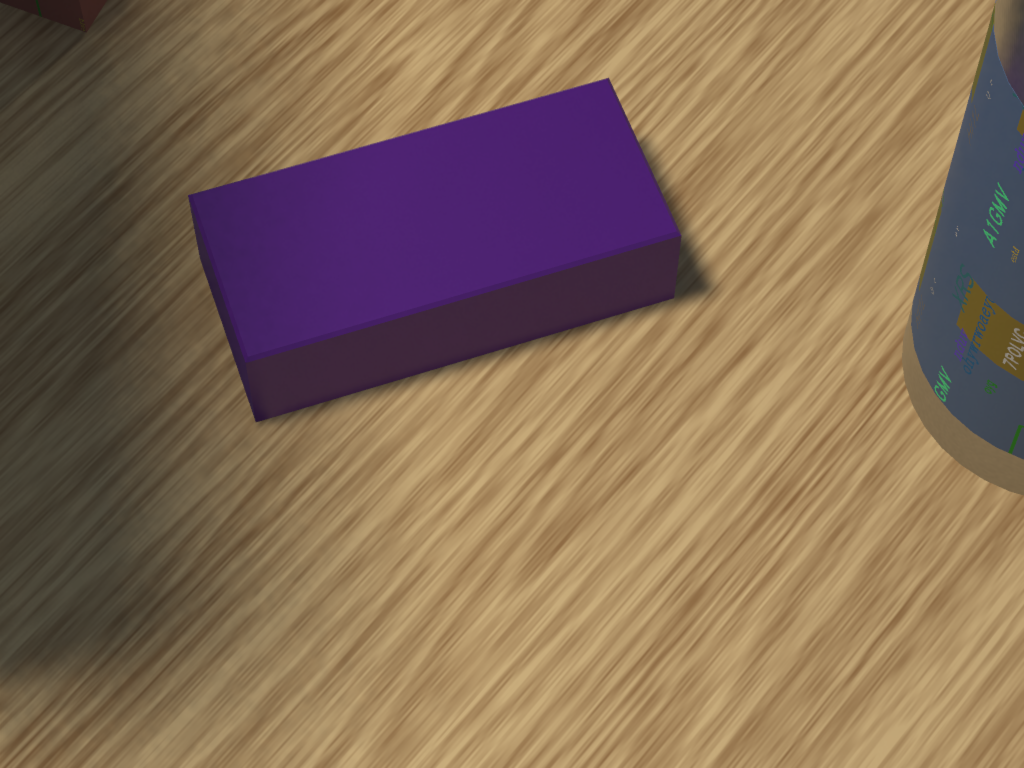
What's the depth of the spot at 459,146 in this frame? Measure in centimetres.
54.8cm.
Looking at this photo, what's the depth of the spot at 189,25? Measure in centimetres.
59.9cm.
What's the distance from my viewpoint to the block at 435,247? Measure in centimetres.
53.5cm.
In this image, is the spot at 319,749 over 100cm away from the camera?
No.
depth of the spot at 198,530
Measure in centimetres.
53.0cm.
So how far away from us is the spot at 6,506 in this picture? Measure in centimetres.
53.3cm.
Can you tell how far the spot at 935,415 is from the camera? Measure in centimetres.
53.6cm.
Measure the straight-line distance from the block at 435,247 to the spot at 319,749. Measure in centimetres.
11.1cm.
